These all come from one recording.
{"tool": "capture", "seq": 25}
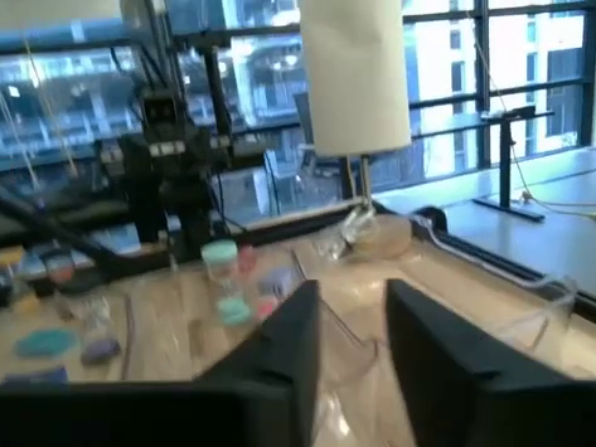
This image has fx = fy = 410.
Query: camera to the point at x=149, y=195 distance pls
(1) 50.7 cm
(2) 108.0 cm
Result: (2)
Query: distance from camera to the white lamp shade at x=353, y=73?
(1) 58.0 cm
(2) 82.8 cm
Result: (1)
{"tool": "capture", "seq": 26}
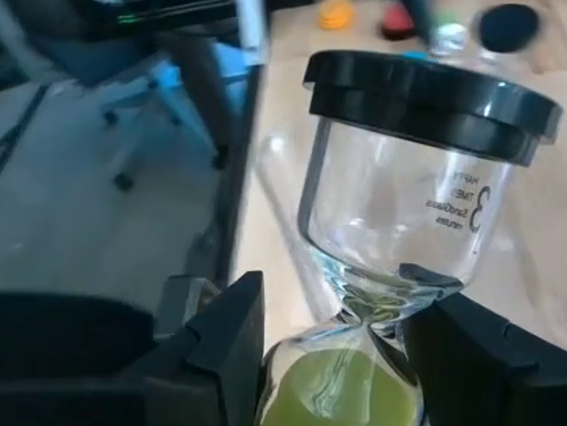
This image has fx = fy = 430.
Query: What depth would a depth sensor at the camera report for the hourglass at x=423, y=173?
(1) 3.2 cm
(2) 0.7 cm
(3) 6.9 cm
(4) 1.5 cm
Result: (3)
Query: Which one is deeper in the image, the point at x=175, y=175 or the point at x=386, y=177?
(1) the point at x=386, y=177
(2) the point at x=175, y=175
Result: (2)
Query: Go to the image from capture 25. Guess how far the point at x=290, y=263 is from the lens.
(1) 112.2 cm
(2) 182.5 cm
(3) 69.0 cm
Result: (3)
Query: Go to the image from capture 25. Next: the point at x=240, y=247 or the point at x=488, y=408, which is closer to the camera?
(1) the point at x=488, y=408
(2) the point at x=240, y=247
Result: (1)
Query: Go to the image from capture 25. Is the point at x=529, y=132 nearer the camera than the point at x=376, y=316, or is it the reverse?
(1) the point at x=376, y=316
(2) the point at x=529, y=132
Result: (1)
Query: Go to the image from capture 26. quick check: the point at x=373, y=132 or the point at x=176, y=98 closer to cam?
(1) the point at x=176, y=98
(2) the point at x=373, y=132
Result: (2)
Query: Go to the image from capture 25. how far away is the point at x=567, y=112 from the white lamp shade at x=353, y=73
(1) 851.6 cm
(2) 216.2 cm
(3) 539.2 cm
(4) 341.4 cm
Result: (3)
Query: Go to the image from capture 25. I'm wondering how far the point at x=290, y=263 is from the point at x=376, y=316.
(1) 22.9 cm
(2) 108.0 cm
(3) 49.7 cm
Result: (1)
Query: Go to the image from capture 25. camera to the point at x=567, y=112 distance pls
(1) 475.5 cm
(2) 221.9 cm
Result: (1)
